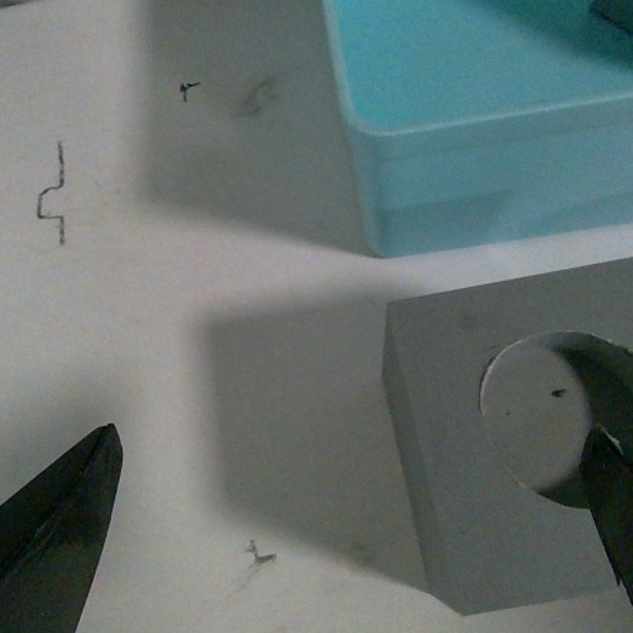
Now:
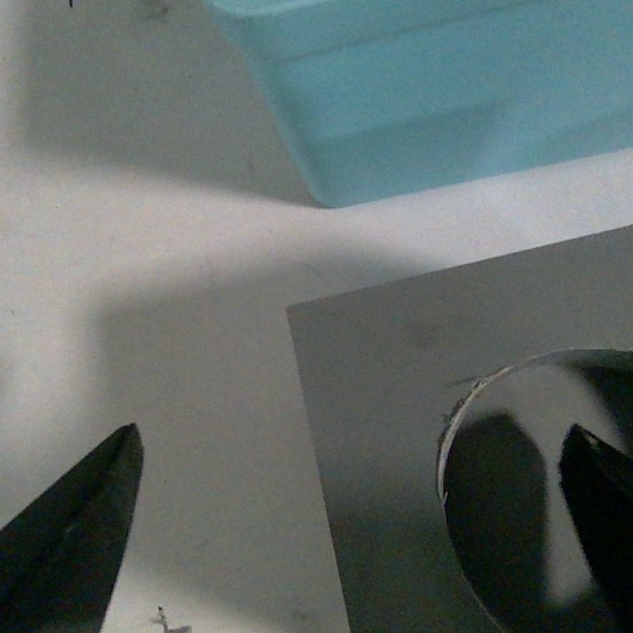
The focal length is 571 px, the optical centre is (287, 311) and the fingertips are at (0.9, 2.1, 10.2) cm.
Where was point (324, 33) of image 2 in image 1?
[414, 147]
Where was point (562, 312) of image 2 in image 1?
[551, 311]
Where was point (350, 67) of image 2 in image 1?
[422, 166]
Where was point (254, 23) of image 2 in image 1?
[376, 139]
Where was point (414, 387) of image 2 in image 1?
[464, 349]
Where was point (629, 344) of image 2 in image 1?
[589, 329]
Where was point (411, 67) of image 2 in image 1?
[459, 168]
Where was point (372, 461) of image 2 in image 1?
[440, 389]
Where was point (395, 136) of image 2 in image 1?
[439, 209]
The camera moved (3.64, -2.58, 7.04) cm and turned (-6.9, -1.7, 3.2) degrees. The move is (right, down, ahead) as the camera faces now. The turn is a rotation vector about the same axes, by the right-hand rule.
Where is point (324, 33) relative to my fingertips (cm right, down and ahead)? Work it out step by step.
Same point in image 1: (414, 147)
Lens distortion: small
Corrected for the turn = (414, 147) rotated by (6.9, 1.7, -3.2) degrees = (426, 60)
Disparity in x = 426 - 324 = 102 px
Pixels from centre = 426 - 287 = 139 px
Depth = (focal length * move right - pixels from centre * move ahead) / disparity = (571 * 3.64 - 139 * 7.04) / 102 = (2078.44 - 978.56) / 102 = 1099.88 / 102 = 10.8 cm
Right of the camera = (x - centre x) * depth / focal length = (324 - 287) * 10.8 / 571 = 0.7 cm
Down from the camera = (y - centre y) * depth / focal length = (33 - 311) * 10.8 / 571 = -5.3 cm
Offset = (right, down, depth) - fingertips = (0.7, -5.3, 10.8) - (0.9, 2.1, 10.2) = (-0.2, -7.4, 0.6) cm
Between the fingers? no
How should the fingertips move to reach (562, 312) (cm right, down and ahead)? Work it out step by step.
Same point in image 1: (551, 311)
Lens distortion: small
Corrected for the turn = (551, 311) rotated by (6.9, 1.7, -3.2) degrees = (572, 226)
Disparity in y = 226 - 312 = -86 px
Pixels from centre = 226 - 311 = -85 px
Depth = (focal length * move down - pixels from centre * move ahead) / disparity = (571 * (-2.58) - (-85) * 7.04) / (-86) = (-1473.18 - (-598.4)) / (-86) = -874.78 / (-86) = 10.2 cm
Right of the camera = (x - centre x) * depth / focal length = (562 - 287) * 10.2 / 571 = 4.9 cm
Down from the camera = (y - centre y) * depth / focal length = (312 - 311) * 10.2 / 571 = 0.0 cm
Offset = (right, down, depth) - fingertips = (4.9, 0.0, 10.2) - (0.9, 2.1, 10.2) = (4.0, -2.1, 0.0) cm
Between the fingers? no
